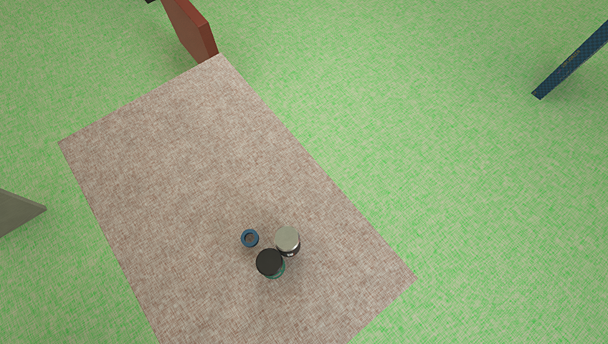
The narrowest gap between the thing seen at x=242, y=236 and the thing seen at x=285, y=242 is 2.3 inches.
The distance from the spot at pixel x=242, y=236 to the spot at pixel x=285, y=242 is 6.6 inches.
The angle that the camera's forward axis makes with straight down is 24 deg.
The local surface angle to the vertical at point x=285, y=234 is 90 deg.
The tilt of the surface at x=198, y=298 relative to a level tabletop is 0 deg.
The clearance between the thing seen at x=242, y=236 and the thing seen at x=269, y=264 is 1.9 inches.
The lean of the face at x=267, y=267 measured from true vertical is 90 deg.
